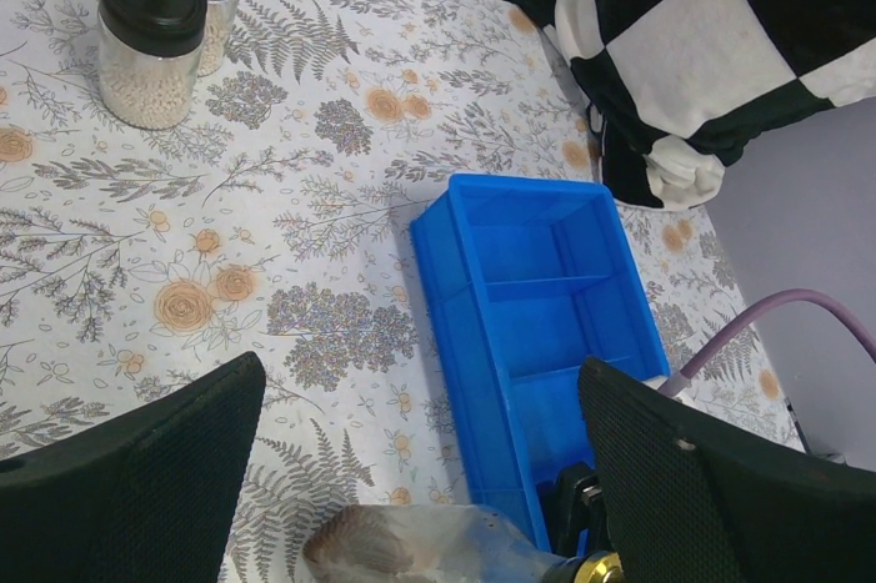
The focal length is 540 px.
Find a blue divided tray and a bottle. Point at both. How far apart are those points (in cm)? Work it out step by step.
Blue divided tray: at (527, 301), depth ≈ 54.9 cm
Bottle: at (153, 20), depth ≈ 33.5 cm
Gap in the image plane ≈ 32.7 cm
Depth gap = 54.9 − 33.5 = 21.4 cm
Straight-line distance = √(gap in the image plane² + depth gap²) = √(32.7² + 21.4²) = 39.1 cm
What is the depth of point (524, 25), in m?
0.713
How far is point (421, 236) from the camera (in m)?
0.485
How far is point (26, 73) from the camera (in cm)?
38.7
